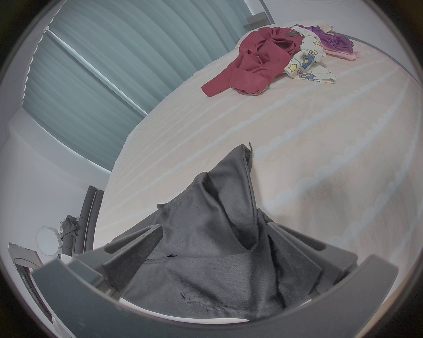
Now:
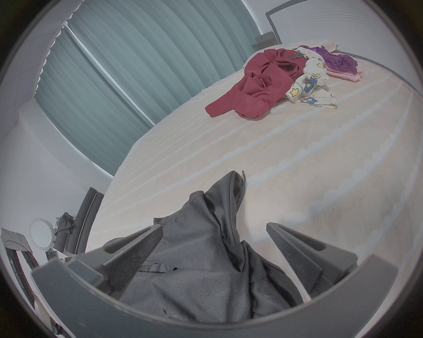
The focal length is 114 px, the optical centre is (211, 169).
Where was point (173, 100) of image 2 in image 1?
[165, 87]
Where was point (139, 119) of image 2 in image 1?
[131, 110]
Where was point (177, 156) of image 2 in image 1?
[177, 138]
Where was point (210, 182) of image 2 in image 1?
[217, 157]
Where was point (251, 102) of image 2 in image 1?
[250, 78]
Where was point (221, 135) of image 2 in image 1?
[221, 112]
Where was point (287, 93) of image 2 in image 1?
[286, 68]
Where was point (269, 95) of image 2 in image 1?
[268, 70]
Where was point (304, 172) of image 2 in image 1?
[310, 140]
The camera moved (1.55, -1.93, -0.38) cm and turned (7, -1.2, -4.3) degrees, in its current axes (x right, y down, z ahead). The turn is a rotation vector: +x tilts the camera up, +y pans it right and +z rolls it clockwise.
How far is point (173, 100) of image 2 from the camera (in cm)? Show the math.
Match in image 1: (165, 87)
Lens distortion: too large to triangulate
Depth by eye ~ 125.7 cm
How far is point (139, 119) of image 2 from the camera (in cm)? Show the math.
Match in image 1: (131, 110)
Lens distortion: too large to triangulate
Depth by eye ~ 133.6 cm
